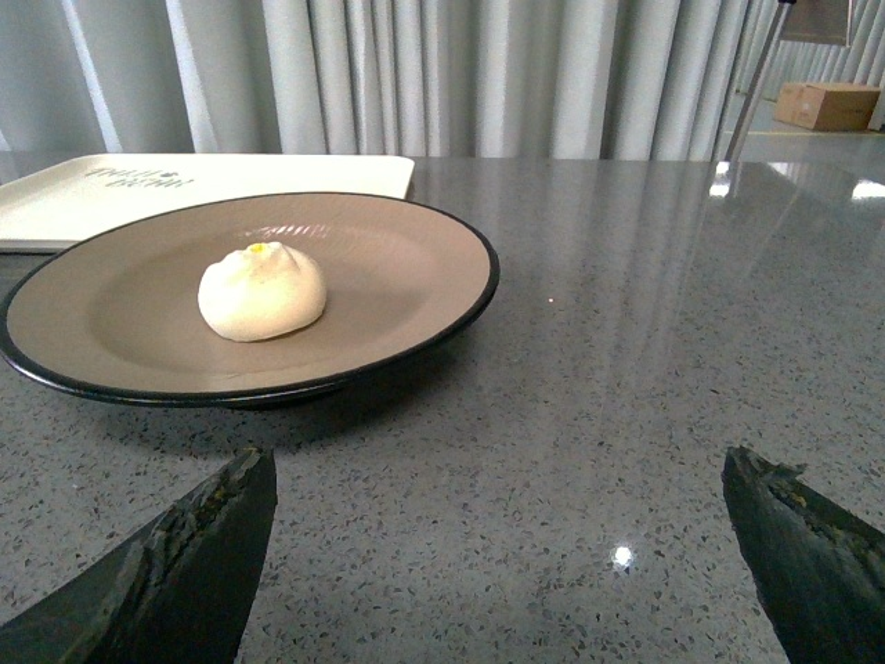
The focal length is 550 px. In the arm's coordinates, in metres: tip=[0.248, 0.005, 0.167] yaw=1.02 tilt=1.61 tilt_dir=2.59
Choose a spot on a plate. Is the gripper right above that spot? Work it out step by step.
Plate: at (105, 325)
Spot straight below the gripper: below the image
Error right in the image ≈ -0.161 m
Error up in the image ≈ 0.142 m
Image right, in the arm's axes = (cos(yaw), sin(yaw)) = (cos(1.02), sin(1.02)) = (0.523, 0.852)
Image up, in the arm's axes = (-sin(yaw), cos(yaw)) = (-0.852, 0.523)
Move = error right × image right + error up × image up = -0.161 × (0.523, 0.852) + 0.142 × (-0.852, 0.523) = (-0.205, -0.063) m
Target = tip + move = (0.248, 0.005) + (-0.205, -0.063) = (0.043, -0.058) m
Distance to move = √((-0.205)² + (-0.063)²) = 0.214 m
Lined up (within 0.02 m)? 0.214 ≥ 0.02, so no
